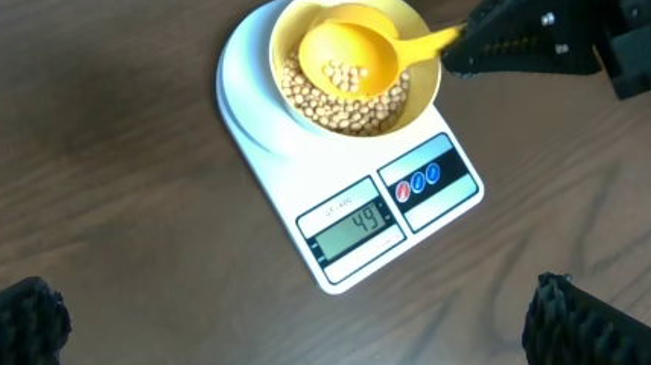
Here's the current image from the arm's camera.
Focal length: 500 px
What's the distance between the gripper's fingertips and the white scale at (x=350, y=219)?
~27.4 centimeters
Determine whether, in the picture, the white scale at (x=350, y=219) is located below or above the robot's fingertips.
above
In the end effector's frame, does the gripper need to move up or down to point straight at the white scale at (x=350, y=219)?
down
